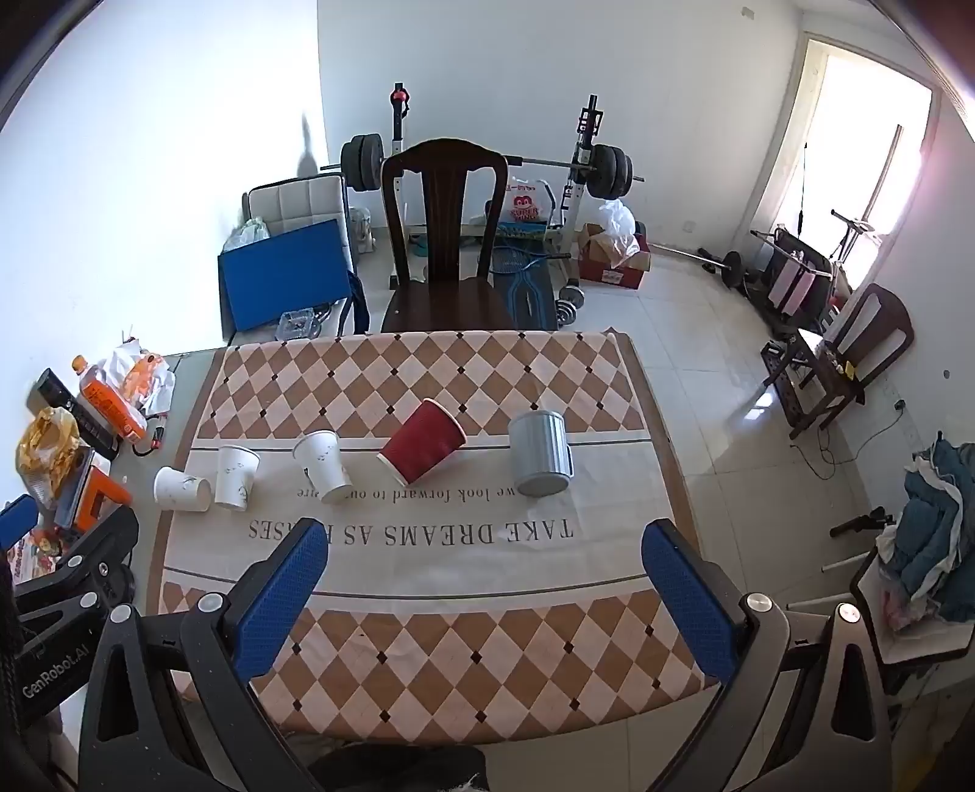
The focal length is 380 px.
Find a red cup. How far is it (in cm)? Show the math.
Location: (431, 432)
Edges: (388, 467), (451, 415)
Apparent size = sqrt((451 - 388)^2 + (467 - 415)^2) = 82 px
Actual size ≈ 11.4 cm
Depth = focal length * actual size / apparent size = 380 * 11.4 / 82 = 52.8 cm
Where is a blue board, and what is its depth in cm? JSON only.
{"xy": [292, 270], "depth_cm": 111.3}
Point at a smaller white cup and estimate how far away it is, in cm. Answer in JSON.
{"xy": [177, 490], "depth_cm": 44.2}
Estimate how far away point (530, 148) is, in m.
1.863
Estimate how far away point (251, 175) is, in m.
1.059
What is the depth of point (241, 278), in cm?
104.0
